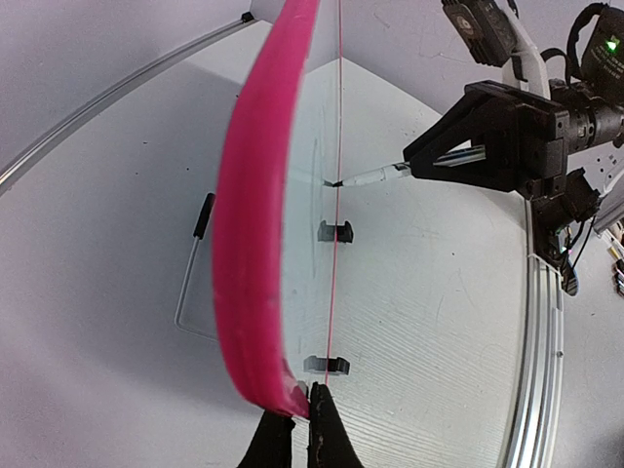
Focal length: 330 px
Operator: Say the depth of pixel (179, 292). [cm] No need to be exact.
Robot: 31 cm
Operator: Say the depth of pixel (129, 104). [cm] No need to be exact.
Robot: 42 cm
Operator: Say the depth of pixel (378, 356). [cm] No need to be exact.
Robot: 33 cm
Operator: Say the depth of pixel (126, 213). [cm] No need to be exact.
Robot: 33 cm
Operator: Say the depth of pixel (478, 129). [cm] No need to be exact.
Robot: 19 cm
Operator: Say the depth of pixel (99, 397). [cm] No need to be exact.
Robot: 23 cm
